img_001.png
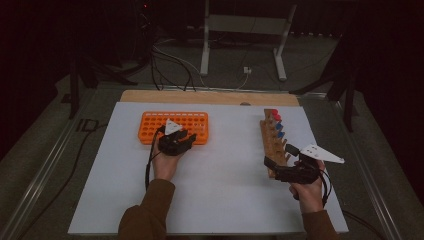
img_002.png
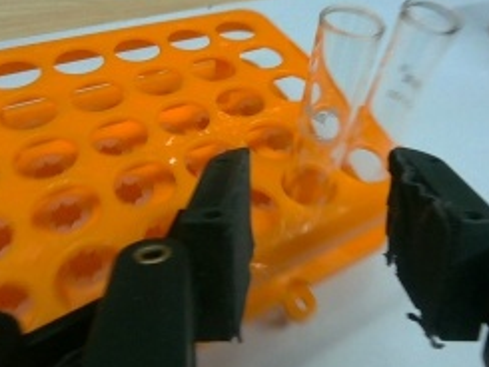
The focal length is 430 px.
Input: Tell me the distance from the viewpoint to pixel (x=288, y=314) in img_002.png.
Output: 14.7cm
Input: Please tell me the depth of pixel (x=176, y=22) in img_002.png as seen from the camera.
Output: 19.1cm
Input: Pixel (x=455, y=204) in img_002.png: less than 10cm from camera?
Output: yes
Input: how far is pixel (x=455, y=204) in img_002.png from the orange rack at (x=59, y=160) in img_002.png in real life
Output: 11.5cm
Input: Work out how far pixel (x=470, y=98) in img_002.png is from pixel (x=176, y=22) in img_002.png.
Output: 18.3cm
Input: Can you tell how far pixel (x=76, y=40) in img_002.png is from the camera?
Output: 17.5cm
